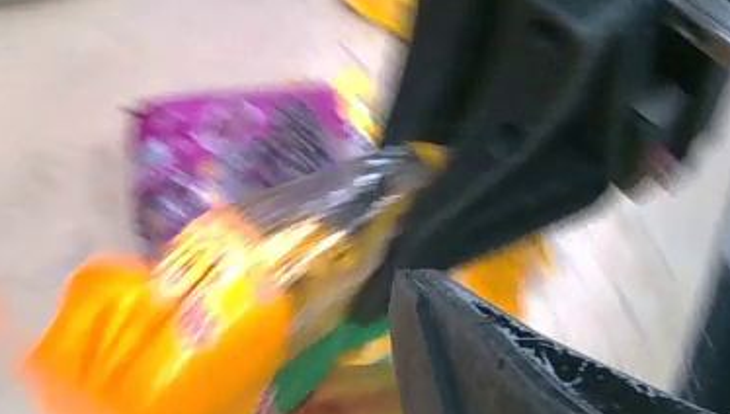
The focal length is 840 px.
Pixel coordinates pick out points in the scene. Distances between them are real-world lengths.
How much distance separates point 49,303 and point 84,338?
1.027 ft

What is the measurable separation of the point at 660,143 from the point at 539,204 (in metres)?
0.034

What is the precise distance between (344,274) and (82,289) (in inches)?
2.79

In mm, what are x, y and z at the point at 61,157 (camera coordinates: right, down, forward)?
(-211, -34, 557)

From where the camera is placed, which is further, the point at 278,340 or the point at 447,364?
the point at 278,340

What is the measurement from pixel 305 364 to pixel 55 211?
1.142 ft

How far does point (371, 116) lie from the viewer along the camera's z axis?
56.6 centimetres

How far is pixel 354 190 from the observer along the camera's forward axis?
22.9 cm

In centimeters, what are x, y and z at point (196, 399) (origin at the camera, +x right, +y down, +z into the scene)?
(-4.2, 4.7, 20.6)

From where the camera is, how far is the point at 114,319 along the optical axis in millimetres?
209

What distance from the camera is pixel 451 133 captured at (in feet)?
0.751

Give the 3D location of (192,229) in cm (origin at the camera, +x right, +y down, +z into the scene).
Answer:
(-4.7, 0.6, 22.3)

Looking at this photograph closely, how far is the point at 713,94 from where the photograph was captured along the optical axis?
0.689 ft

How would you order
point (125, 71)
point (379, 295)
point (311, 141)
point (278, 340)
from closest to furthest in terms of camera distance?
point (278, 340) → point (379, 295) → point (311, 141) → point (125, 71)

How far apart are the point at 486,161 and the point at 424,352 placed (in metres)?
0.093

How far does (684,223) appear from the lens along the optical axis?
0.651 m

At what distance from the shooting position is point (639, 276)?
0.614m

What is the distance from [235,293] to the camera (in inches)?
8.25

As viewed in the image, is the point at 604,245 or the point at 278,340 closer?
the point at 278,340

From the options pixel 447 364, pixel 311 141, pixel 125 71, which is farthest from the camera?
pixel 125 71

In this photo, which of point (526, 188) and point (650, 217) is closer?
point (526, 188)

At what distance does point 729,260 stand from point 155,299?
52.3 centimetres

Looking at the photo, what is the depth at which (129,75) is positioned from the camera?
61.1 centimetres
